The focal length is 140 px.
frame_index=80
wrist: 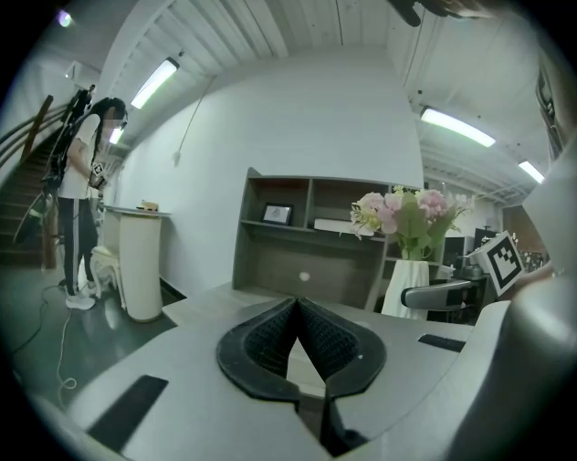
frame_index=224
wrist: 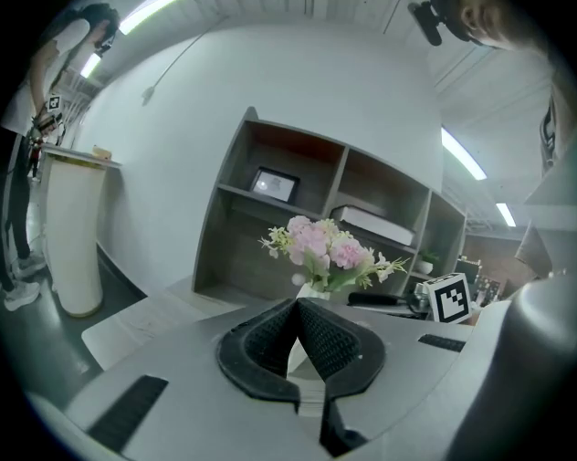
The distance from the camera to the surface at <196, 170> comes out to forty-nine centimetres.
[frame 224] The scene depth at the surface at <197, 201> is fifty centimetres.
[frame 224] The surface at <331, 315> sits eight centimetres from the camera.
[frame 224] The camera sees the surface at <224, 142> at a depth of forty-eight centimetres.
